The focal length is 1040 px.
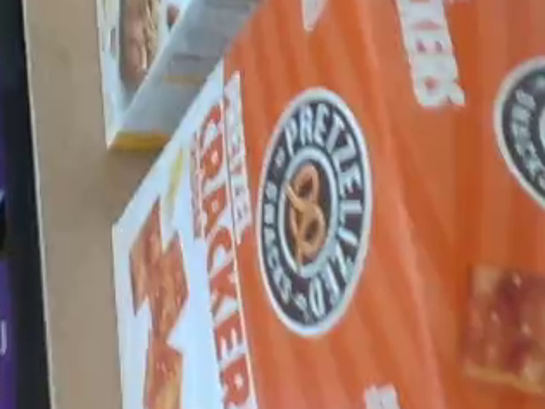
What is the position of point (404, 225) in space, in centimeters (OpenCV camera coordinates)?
(2.5, 0.4, 20.4)

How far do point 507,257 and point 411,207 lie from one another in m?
0.020

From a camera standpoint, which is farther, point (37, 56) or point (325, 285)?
point (37, 56)

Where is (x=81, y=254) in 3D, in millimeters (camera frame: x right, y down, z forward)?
(-74, 20, 402)

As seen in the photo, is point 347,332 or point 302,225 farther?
point 302,225

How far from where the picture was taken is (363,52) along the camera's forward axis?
22.1 centimetres

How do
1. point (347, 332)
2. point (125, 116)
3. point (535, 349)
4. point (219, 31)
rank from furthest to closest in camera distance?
point (125, 116) > point (219, 31) > point (347, 332) > point (535, 349)

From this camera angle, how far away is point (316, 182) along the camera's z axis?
23.6cm

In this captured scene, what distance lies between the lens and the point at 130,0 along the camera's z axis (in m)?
0.394

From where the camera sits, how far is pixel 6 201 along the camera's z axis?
0.459 m

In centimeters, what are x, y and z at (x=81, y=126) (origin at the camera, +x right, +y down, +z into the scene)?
(-7.9, -3.2, 42.6)

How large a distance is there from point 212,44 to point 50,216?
101 mm

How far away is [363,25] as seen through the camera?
0.222m

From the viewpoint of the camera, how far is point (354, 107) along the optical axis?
223 millimetres

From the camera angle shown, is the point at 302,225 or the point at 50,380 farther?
the point at 50,380

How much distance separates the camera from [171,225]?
0.333 meters

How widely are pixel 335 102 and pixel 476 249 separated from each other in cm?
4.9

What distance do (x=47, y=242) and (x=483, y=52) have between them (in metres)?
0.224

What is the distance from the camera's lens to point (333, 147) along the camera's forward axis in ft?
0.754

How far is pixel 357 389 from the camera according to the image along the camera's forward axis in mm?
215

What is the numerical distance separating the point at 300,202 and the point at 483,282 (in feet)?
0.183

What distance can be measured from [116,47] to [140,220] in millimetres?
81

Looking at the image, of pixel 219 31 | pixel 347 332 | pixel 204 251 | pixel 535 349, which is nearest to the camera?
pixel 535 349
